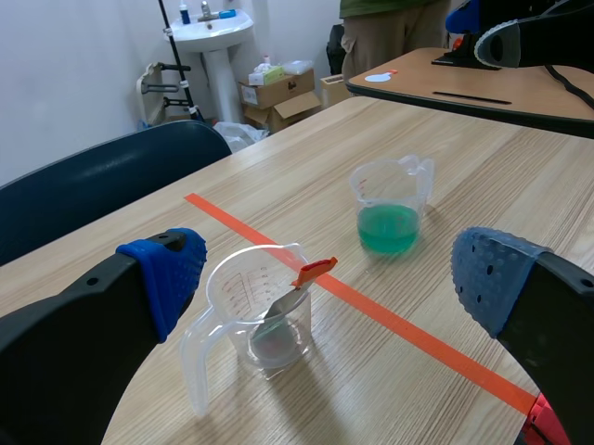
<question>Reading this image like a line of Arabic text, which would you reach first, the green liquid at x=388, y=227 or the strip at x=489, y=380?</question>
<answer>The strip</answer>
<question>If you counted objects on each side of the photo's vertical midline, which side's count, right or left, would leave out the green liquid at x=388, y=227?</question>
<answer>Left</answer>
<question>Sorting by position in the frame with the lowest in the image listed first, which of the green liquid at x=388, y=227 or the strip at x=489, y=380 comes first?</question>
<answer>The strip</answer>
<question>For a grab at the centre of this view, which way would the grab be too far relative to the strip at x=489, y=380, left or right?</question>
<answer>Left</answer>
